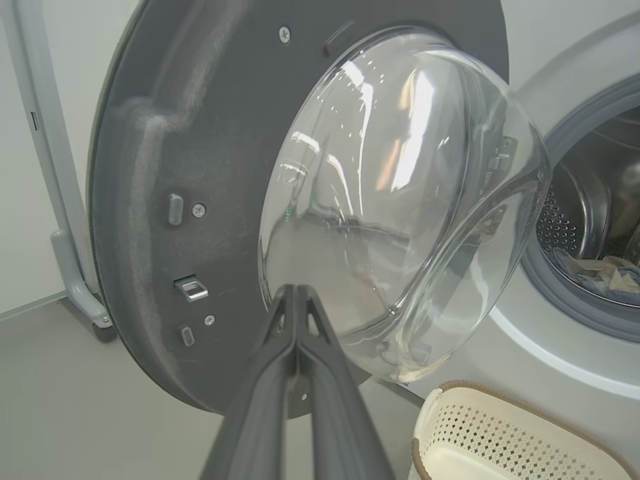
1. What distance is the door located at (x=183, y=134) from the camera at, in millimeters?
around 147mm
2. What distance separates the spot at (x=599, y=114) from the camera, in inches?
around 15.6in
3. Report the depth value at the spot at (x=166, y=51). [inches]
around 5.3in
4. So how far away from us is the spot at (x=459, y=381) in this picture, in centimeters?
around 58.0cm
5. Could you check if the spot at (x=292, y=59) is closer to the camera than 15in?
yes
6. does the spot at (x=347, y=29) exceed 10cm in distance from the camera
yes
